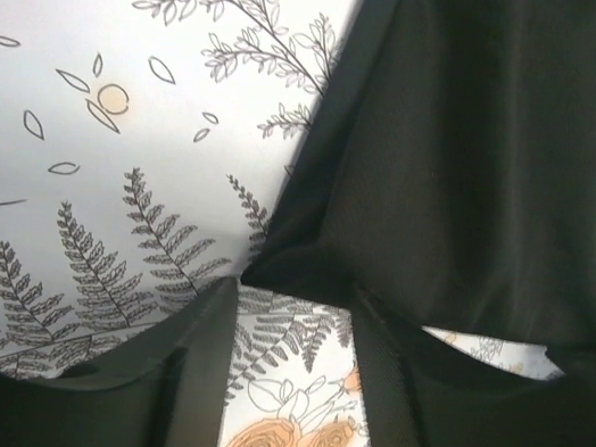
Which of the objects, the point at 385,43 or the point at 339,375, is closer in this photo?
the point at 385,43

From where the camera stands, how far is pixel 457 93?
157 millimetres

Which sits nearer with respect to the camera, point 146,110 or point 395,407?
point 395,407

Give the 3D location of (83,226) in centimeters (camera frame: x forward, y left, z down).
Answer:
(12.0, 5.8, 0.1)

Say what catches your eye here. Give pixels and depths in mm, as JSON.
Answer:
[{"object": "black t-shirt", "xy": [485, 164], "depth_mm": 169}]

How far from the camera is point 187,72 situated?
11.7cm

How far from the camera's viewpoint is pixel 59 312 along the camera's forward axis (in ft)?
0.412

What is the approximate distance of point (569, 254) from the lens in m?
0.223

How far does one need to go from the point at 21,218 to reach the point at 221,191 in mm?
53

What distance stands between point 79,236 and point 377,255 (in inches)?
3.96

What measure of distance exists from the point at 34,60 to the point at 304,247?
0.093 meters

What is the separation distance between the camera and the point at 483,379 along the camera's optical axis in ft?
0.224

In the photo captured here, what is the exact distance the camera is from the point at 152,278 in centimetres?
13.6

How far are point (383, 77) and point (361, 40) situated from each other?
1.5cm

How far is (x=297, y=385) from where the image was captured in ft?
0.617

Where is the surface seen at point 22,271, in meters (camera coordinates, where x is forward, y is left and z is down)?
(0.116, 0.073, 0.013)

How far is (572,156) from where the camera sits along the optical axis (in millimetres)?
201

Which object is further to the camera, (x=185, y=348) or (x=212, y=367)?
(x=212, y=367)
